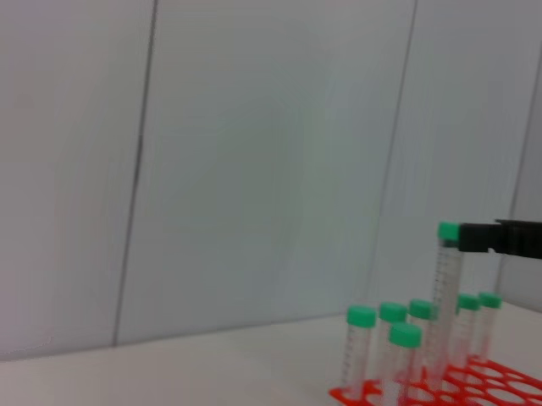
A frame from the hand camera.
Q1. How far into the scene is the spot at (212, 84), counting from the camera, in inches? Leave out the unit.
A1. 22.6

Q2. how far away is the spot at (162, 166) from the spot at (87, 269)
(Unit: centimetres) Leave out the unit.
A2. 13.1

